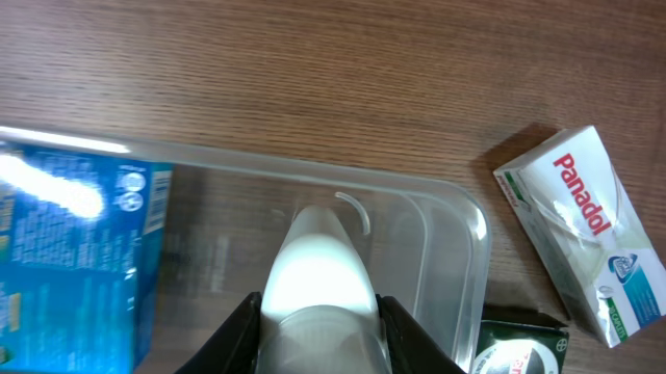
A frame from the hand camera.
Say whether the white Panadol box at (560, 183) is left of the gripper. No.
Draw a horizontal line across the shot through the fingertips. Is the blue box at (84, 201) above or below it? Above.
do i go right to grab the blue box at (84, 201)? No.
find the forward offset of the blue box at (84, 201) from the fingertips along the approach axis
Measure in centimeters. About 6.6 cm.
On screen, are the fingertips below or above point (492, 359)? Above.
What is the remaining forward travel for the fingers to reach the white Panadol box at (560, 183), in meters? About 0.095 m.
